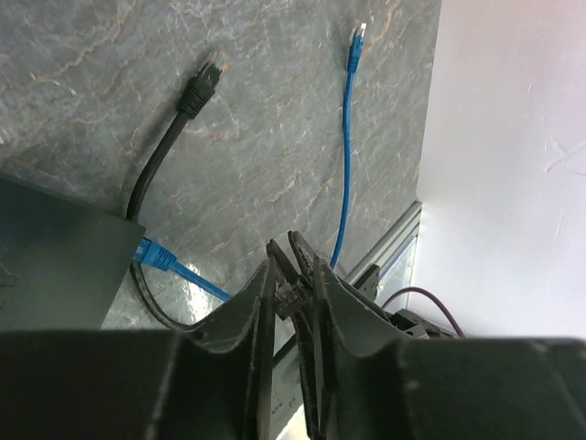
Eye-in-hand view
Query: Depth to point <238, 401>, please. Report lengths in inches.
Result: 2.3 in
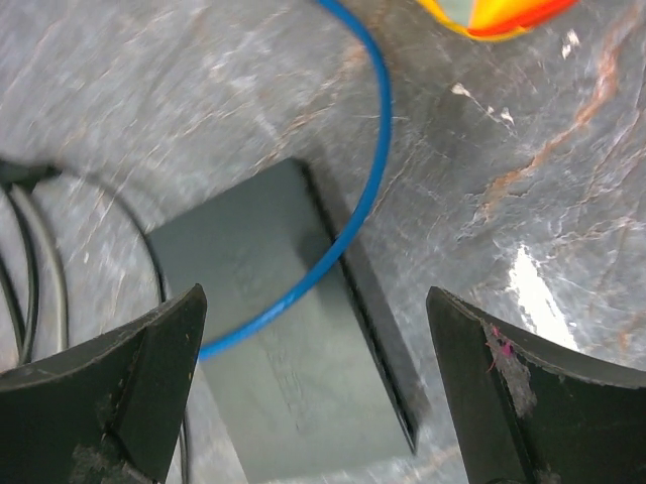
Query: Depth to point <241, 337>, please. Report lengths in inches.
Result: 8.2 in
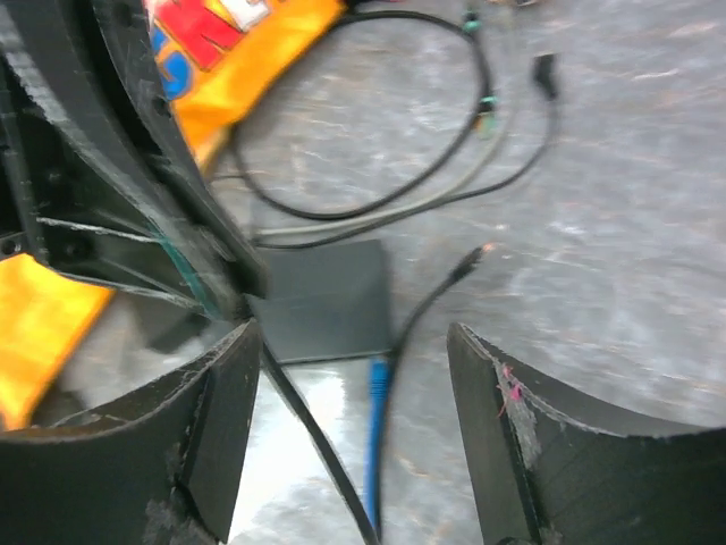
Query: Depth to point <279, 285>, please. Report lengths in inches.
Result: 15.4 in
